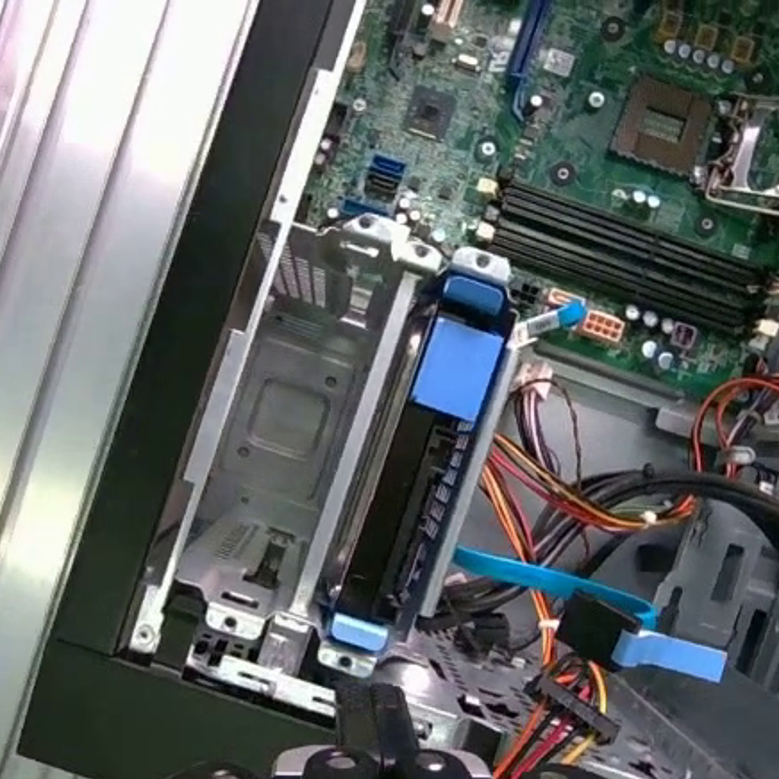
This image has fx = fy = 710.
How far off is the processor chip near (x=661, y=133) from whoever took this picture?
34.3 centimeters
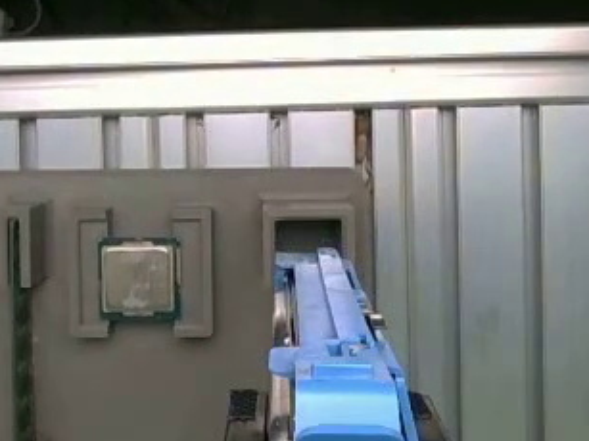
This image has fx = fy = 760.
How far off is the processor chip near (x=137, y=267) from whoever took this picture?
34.1 centimeters
